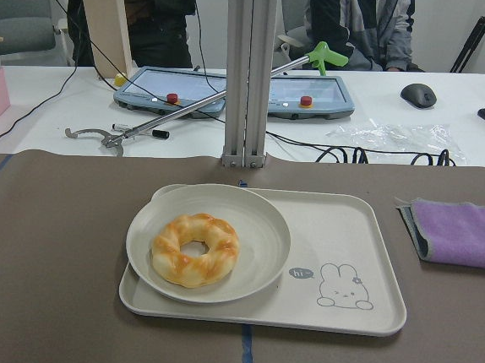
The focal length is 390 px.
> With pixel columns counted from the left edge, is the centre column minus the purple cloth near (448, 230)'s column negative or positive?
negative
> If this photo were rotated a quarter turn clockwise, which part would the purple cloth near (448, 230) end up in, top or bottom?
bottom
